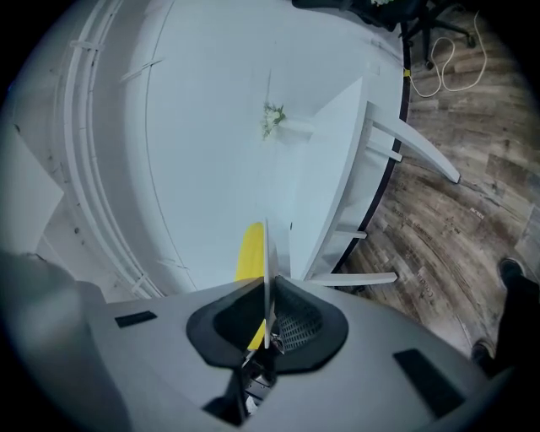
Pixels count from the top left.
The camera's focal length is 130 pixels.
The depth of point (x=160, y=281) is 2265mm.
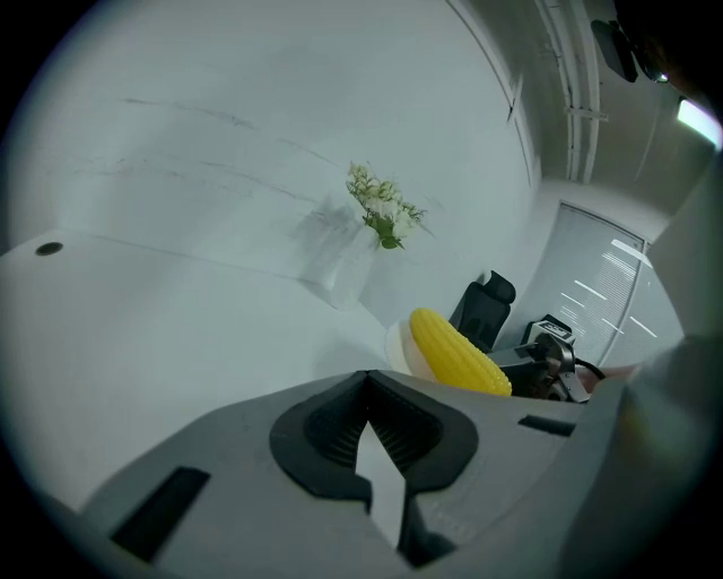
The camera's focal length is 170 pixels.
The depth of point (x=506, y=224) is 1113mm.
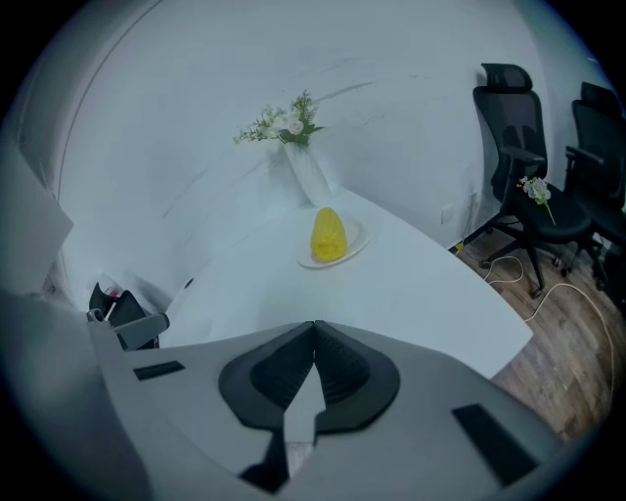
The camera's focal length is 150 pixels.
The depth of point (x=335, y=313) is 165mm.
